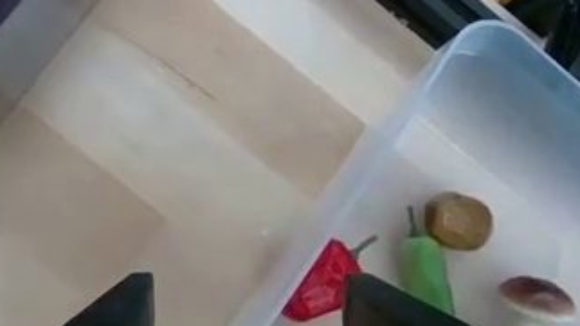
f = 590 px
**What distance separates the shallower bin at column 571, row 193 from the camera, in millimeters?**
269 mm.

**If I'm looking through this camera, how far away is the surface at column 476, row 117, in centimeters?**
26.5 cm.

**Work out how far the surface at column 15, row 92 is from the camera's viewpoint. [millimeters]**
221 mm.

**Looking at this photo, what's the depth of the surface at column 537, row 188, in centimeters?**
27.8 cm.

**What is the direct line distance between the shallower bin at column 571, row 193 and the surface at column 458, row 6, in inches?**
3.8 in.

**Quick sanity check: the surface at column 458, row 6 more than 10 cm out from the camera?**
Yes.

